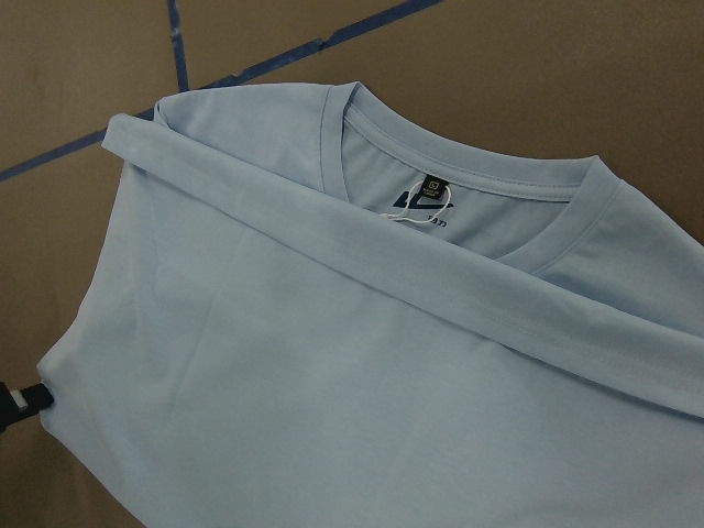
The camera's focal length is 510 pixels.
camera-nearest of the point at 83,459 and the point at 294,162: point at 294,162
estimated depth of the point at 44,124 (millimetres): 478
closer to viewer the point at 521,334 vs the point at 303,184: point at 521,334
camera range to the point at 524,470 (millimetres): 292
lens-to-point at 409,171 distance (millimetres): 333
